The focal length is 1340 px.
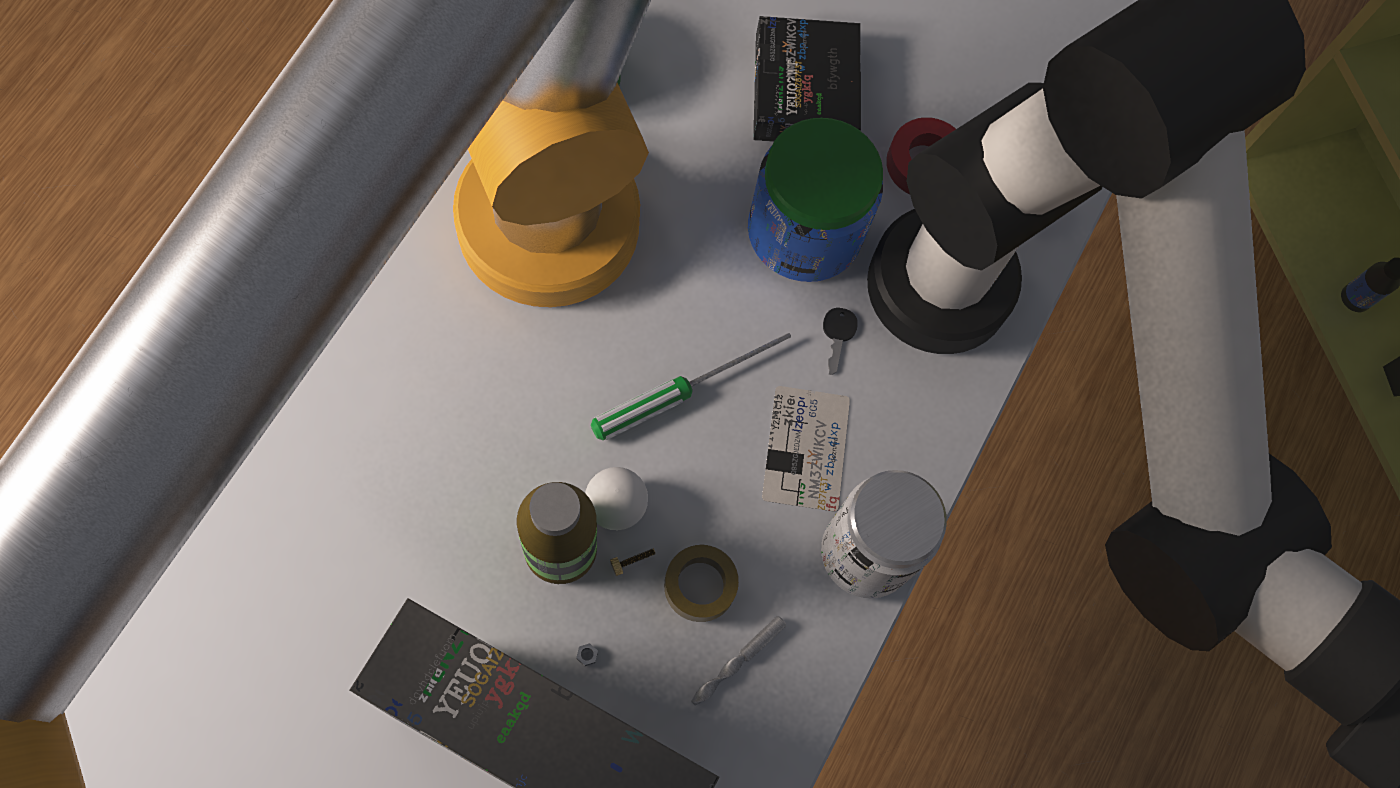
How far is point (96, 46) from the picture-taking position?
2054 mm

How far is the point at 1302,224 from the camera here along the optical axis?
6.826 ft

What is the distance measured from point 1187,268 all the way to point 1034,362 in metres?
1.356

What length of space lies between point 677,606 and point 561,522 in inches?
5.04

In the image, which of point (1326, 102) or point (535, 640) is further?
point (1326, 102)

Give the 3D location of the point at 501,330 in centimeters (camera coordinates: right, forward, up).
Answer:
(-14.3, 96.2, 4.6)

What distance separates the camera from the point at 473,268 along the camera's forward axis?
0.961m

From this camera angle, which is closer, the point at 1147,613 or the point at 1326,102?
the point at 1147,613

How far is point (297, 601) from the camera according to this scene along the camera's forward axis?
89.0cm

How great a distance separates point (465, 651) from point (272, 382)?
0.793ft

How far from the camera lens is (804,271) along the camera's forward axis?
3.172 feet

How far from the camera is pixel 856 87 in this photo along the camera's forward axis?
3.330 feet

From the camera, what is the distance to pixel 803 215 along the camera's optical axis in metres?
0.898

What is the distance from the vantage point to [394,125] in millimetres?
530

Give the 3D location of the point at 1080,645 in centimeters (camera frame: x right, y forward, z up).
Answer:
(52.9, 186.1, -35.0)

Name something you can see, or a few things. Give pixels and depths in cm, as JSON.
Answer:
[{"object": "bolt", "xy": [629, 561], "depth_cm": 90.6}]

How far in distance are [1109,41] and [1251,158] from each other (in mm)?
1656

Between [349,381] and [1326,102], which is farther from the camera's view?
[1326,102]
